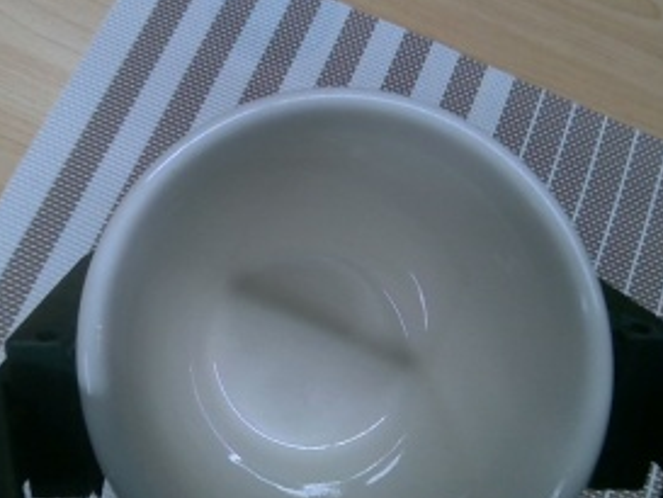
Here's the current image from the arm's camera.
<question>Give the pixel coordinates of a striped placemat. It may not be in the frame, in which case answer "n/a".</question>
<answer>122,100</answer>
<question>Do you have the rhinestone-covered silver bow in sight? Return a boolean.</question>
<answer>false</answer>
